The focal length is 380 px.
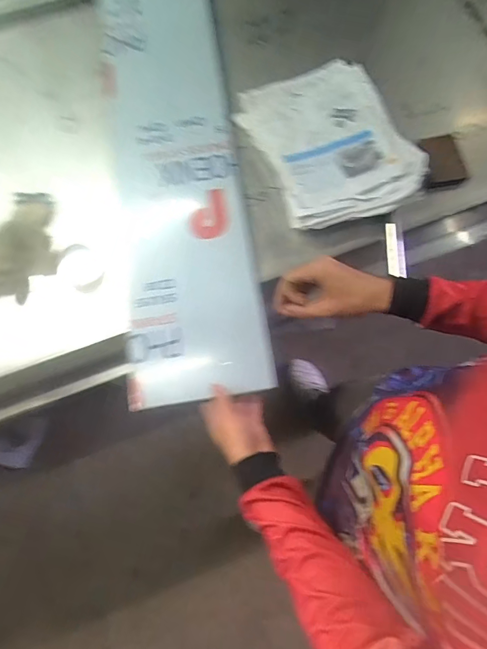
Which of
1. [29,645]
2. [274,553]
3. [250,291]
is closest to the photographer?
[274,553]

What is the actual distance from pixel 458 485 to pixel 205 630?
1398mm

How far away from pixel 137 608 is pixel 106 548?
0.709 feet

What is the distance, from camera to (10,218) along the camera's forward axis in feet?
2.167

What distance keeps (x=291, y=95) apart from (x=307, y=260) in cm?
33.8

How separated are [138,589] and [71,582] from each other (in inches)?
9.06

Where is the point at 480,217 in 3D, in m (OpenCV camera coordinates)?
(0.509, -0.229, 0.820)

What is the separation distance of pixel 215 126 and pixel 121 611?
1487 millimetres

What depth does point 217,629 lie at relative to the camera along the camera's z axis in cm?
125.6

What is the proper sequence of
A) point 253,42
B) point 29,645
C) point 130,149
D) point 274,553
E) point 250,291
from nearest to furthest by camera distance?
point 274,553
point 250,291
point 130,149
point 253,42
point 29,645

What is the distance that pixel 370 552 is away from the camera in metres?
0.397

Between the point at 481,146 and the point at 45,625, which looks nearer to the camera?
the point at 481,146

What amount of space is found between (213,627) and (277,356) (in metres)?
0.932

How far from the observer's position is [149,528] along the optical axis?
4.442 ft

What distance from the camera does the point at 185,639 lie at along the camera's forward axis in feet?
4.105

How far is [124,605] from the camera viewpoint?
50.55 inches

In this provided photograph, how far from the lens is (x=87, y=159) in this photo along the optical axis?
0.717m

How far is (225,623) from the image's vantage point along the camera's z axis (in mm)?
1259

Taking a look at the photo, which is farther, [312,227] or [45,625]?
[45,625]

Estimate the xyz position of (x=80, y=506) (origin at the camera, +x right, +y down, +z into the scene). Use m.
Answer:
(-0.580, 0.646, 1.359)

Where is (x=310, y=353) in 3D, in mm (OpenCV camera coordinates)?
(257, 110, 1468)

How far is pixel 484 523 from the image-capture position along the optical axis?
199 mm

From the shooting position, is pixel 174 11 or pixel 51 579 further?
pixel 51 579
